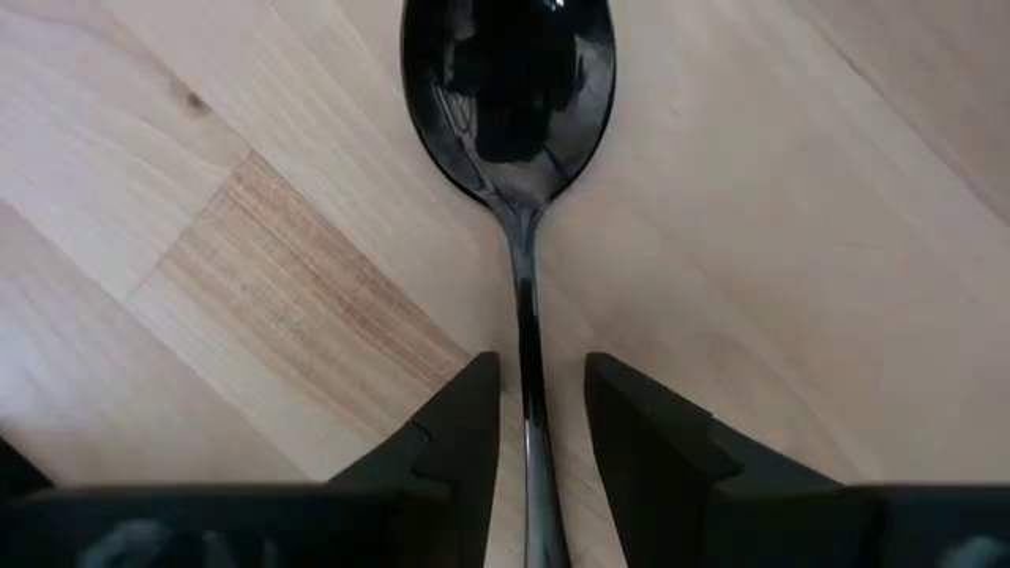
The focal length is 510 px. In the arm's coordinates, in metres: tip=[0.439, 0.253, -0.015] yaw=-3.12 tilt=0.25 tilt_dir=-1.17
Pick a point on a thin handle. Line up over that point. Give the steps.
Thin handle: pixel (529, 341)
Where the gripper would land: (555, 372)
Error right in the image ≈ -0.005 m
Error up in the image ≈ 0.007 m
Image right, in the arm's axes = (cos(yaw), sin(yaw)) = (cos(-3.12), sin(-3.12)) = (-1.000, -0.022)
Image up, in the arm's axes = (-sin(yaw), cos(yaw)) = (0.022, -1.000)
Move = error right · image right + error up · image up = -0.005 · (-1.000, -0.022) + 0.007 · (0.022, -1.000) = (0.005, -0.007) m
New position = tip + move = (0.439, 0.253) + (0.005, -0.007) = (0.444, 0.246) m
Length of the move = √(0.005² + (-0.007)²) = 0.009 m
Lined up to begin with (within 0.02 m)? 0.009 < 0.02, so yes
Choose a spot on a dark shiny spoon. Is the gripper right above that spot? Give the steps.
Dark shiny spoon: pixel (508, 95)
Where the gripper would land: (555, 372)
Error right in the image ≈ -0.010 m
Error up in the image ≈ 0.055 m
Image right, in the arm's axes = (cos(yaw), sin(yaw)) = (cos(-3.12), sin(-3.12)) = (-1.000, -0.022)
Image up, in the arm's axes = (-sin(yaw), cos(yaw)) = (0.022, -1.000)
Move = error right · image right + error up · image up = -0.010 · (-1.000, -0.022) + 0.055 · (0.022, -1.000) = (0.011, -0.055) m
New position = tip + move = (0.439, 0.253) + (0.011, -0.055) = (0.450, 0.198) m
Length of the move = √(0.011² + (-0.055)²) = 0.056 m
Lined up (within 0.02 m)? 0.056 ≥ 0.02, so no
